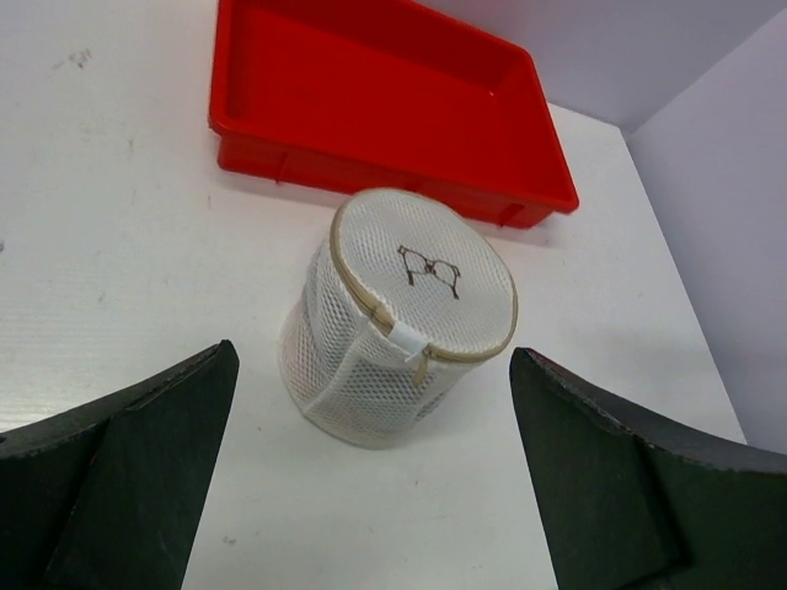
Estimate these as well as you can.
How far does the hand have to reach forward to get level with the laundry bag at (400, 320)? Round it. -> 10 centimeters.
